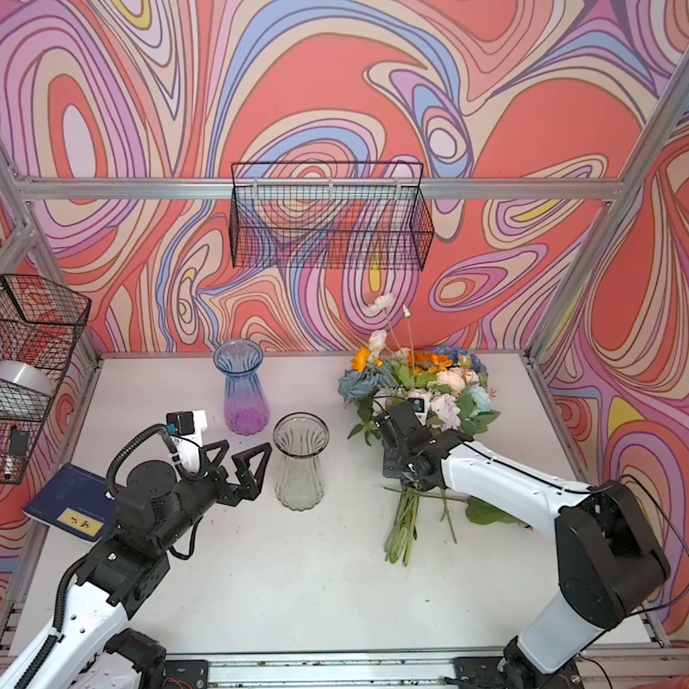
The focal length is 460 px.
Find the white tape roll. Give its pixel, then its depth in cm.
(19, 389), 71.2 cm
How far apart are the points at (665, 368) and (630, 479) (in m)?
0.24
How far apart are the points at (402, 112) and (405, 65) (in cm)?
7.2
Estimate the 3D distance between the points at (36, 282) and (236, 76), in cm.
51.2
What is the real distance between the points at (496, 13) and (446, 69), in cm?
10.0
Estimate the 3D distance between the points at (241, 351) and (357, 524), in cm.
42.5
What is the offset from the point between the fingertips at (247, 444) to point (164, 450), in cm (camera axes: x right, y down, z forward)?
-9.8, -0.3, -11.4
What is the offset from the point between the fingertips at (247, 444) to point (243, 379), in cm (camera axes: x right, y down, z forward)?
-2.8, -11.0, 20.7
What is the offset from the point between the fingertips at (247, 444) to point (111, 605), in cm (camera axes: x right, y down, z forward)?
-12.5, 15.2, -22.3
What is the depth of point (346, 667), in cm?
78.0
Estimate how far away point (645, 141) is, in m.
0.86
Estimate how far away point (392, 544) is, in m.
0.89
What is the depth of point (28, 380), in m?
0.74
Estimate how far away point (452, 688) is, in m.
0.75
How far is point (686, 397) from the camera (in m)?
0.79
